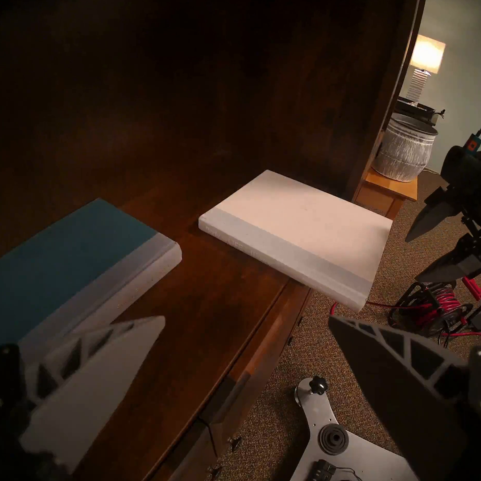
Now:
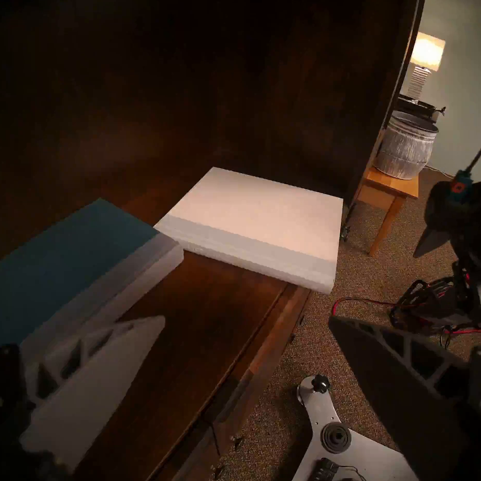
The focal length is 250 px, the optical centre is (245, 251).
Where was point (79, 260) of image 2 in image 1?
[77, 260]
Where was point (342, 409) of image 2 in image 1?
[340, 411]
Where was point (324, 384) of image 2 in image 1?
[322, 386]
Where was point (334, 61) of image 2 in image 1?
[334, 63]
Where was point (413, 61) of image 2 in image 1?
[413, 64]
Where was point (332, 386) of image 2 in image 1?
[330, 388]
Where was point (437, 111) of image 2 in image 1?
[436, 114]
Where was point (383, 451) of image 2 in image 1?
[380, 453]
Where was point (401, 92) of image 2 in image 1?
[401, 94]
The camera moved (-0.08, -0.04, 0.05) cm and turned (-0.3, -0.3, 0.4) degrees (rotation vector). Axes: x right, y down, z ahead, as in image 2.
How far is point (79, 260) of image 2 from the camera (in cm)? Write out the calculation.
In image 1: (77, 260)
Lens distortion: too large to triangulate
Estimated depth ≈ 26.3 cm
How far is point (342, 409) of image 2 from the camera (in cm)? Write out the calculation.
In image 1: (340, 411)
Lens distortion: too large to triangulate
Estimated depth ≈ 87.1 cm
